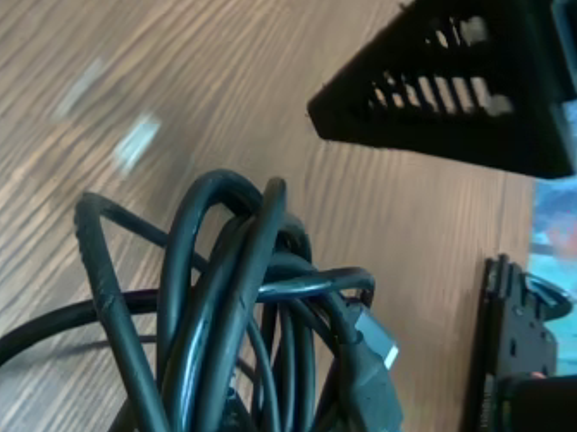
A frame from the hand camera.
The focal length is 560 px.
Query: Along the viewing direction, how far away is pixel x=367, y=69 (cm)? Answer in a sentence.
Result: Relative to the camera, pixel x=367, y=69 sits at a depth of 18.3 cm.
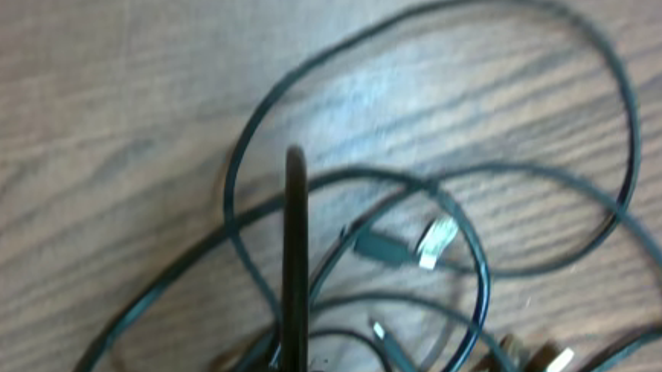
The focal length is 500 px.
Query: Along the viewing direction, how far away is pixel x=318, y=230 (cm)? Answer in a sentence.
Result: Relative to the camera, pixel x=318, y=230 sits at a depth of 21.3 cm.
